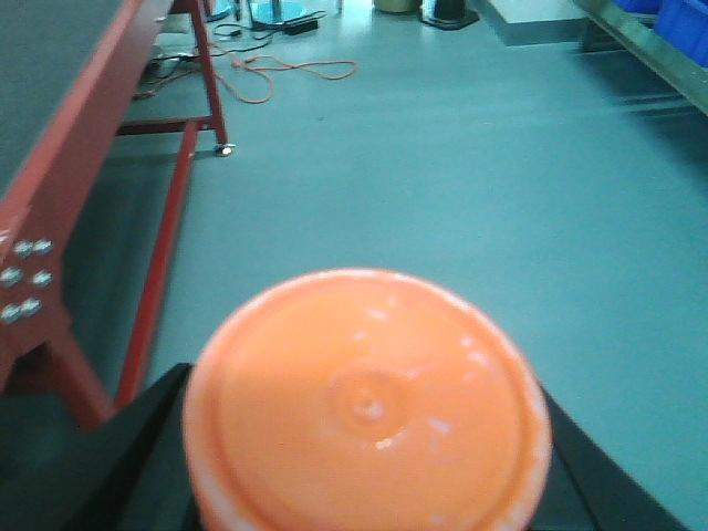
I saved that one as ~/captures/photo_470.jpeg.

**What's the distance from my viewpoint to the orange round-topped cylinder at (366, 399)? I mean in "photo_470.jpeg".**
~93 mm

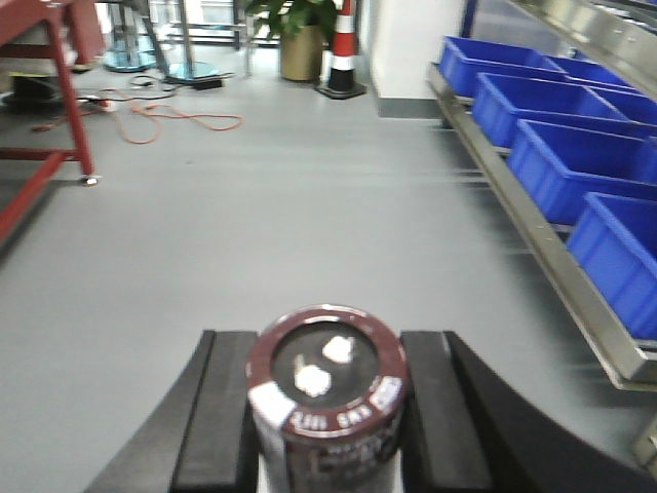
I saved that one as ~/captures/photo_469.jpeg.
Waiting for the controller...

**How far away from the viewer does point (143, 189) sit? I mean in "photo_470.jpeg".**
~2012 mm

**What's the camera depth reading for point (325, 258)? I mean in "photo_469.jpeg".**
~1810 mm

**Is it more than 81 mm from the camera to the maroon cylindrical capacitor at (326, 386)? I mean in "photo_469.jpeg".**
yes

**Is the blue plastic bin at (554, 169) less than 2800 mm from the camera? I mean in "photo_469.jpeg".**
yes

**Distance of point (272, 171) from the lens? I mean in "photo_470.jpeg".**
~2021 mm

